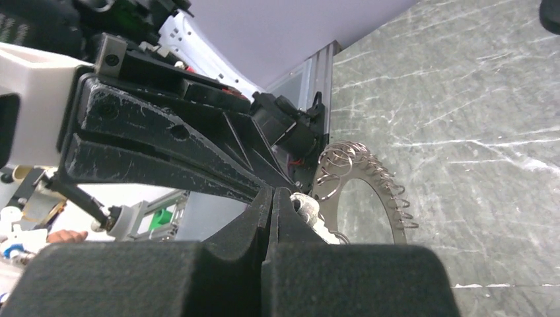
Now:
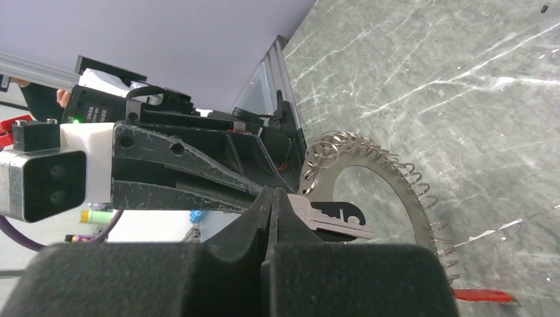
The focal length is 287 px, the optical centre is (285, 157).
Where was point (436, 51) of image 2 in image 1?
[483, 115]
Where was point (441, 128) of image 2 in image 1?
[464, 183]
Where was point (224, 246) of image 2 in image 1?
on the gripper
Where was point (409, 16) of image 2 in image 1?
[469, 73]
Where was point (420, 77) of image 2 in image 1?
[460, 131]
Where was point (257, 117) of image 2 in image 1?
[295, 112]
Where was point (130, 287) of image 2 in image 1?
on the gripper
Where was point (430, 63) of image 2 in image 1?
[475, 123]
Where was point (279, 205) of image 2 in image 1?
on the gripper
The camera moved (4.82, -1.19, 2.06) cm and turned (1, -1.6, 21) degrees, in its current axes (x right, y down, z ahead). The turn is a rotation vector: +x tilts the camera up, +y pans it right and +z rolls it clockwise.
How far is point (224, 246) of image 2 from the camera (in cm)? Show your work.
Same point in image 1: it moves with the camera, so can't triangulate
Estimated depth ≈ 7.3 cm
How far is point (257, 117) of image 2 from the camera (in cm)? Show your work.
Same point in image 1: (295, 112)
Lens distortion: small
With the camera's turn undone = (295, 112) rotated by (-1, 1.6, -21) degrees = (287, 115)
Parallax in x = 287 - 257 = 30 px
Pixels from centre = 287 - 285 = 2 px
Depth = (focal length · move right - pixels from centre · move ahead) / parallax = (287 · 4.82 - 2 · 2.06) / 30 = (1383.34 - 4.12) / 30 = 1379.22 / 30 = 46.0 cm
